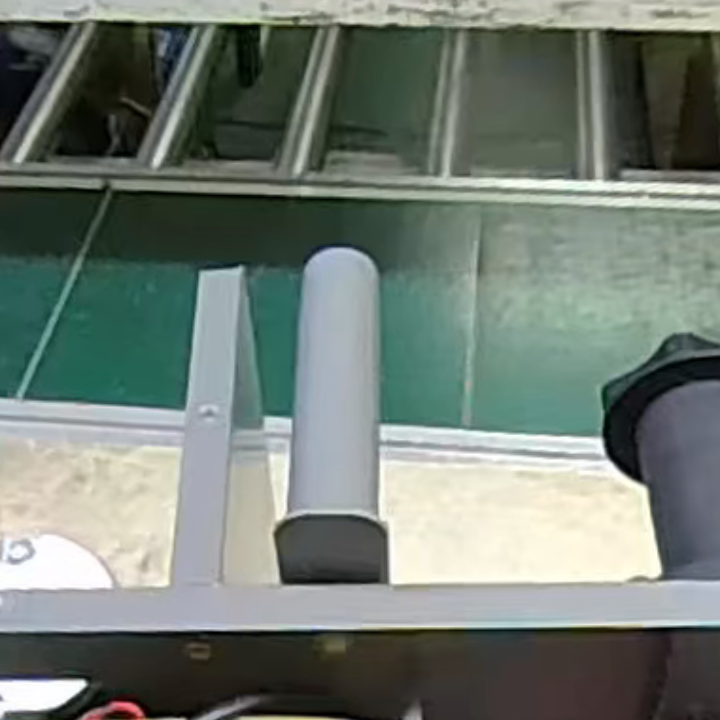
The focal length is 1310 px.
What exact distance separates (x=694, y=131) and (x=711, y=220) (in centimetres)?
90.1

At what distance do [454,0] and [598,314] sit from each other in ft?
1.371

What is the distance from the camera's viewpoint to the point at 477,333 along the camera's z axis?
1.125 m

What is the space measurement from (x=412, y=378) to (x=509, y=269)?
0.172 meters

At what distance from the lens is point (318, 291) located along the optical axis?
1.340 feet

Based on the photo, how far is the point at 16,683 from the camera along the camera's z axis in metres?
0.398

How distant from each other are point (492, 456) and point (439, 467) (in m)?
0.043

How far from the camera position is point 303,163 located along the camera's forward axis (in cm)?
136.8

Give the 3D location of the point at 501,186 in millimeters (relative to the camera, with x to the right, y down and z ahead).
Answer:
(137, -169, 1278)

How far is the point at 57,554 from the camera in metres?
0.434

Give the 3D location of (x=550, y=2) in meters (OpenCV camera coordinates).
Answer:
(0.111, -0.209, 0.775)

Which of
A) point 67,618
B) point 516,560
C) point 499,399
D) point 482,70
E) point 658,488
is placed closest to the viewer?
point 67,618

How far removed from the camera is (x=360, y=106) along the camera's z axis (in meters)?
1.774

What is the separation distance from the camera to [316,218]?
1.238 metres

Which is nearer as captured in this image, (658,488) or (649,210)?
(658,488)

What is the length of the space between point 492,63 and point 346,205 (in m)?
0.416

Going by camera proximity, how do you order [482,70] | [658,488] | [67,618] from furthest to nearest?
[482,70]
[658,488]
[67,618]

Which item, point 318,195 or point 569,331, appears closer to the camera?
point 569,331

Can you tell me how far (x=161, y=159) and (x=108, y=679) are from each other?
1.044 metres

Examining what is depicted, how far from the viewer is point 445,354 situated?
1.104 m

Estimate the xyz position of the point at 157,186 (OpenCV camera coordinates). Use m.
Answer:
(-0.204, -0.176, 1.310)

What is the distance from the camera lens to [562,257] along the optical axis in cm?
119.5
